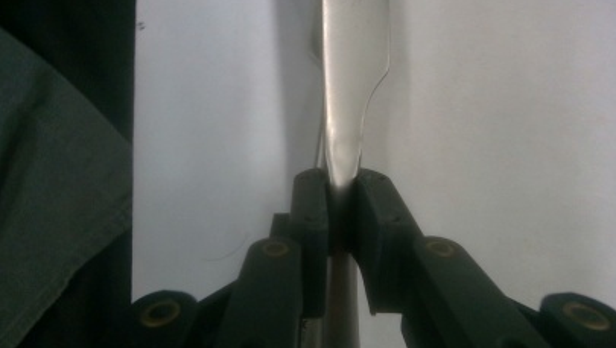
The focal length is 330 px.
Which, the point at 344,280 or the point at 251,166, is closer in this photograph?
the point at 344,280

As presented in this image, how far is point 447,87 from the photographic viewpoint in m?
0.132

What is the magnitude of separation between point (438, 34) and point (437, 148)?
4.6cm

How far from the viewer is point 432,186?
0.430 ft

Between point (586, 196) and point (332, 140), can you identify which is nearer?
point (332, 140)

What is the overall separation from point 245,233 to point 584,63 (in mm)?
155

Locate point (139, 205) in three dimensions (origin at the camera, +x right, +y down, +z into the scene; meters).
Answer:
(-0.064, 0.012, 0.125)

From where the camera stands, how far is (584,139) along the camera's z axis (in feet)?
0.442

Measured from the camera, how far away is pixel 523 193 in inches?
5.24

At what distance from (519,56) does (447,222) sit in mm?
74

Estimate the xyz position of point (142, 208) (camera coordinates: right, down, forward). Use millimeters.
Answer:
(-63, 13, 125)

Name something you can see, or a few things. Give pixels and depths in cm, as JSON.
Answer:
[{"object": "utensil", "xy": [353, 60], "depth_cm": 8.9}]

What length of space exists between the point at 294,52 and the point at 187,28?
0.042 metres

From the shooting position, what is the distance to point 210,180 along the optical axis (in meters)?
0.127

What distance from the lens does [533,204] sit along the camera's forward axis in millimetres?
133

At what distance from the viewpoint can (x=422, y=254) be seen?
0.067 metres

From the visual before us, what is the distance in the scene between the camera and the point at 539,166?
0.438 feet
